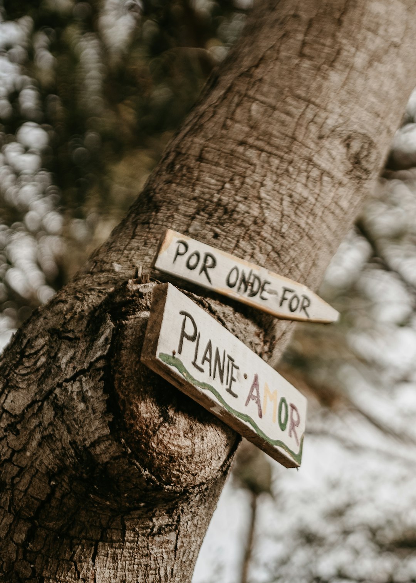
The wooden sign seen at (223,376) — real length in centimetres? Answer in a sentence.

The true length of the wooden sign seen at (223,376), not its pixel size, is 29.0 centimetres.

